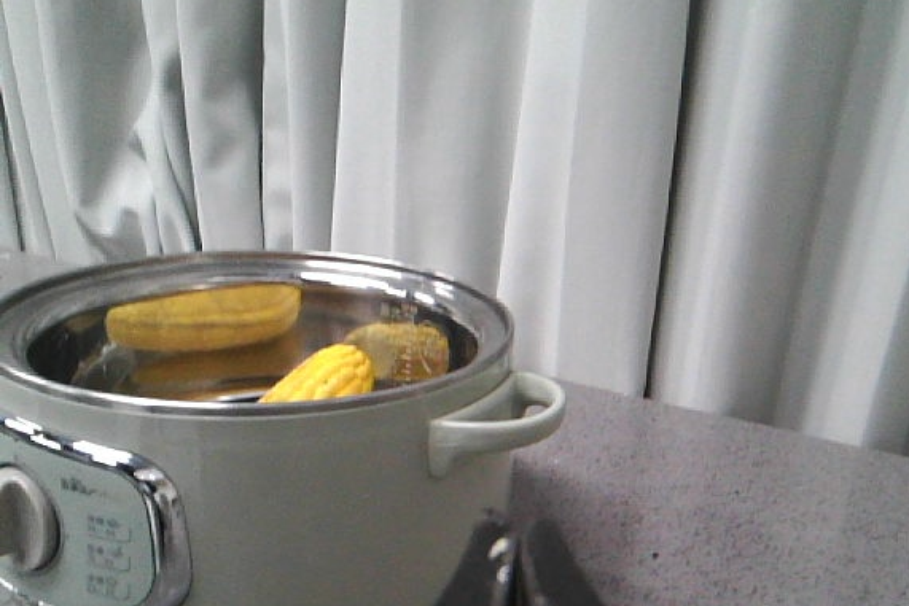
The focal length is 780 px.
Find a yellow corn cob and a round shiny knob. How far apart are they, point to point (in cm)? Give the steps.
Yellow corn cob: pixel (234, 315), depth ≈ 46.9 cm
Round shiny knob: pixel (29, 530), depth ≈ 28.9 cm
Gap in the image plane ≈ 9.0 cm
Depth gap = 46.9 − 28.9 = 18.0 cm
Straight-line distance = √(gap in the image plane² + depth gap²) = √(9.0² + 18.0²) = 20.1 cm
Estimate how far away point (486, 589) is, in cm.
9.2
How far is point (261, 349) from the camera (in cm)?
48.5
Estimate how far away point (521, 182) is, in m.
0.667
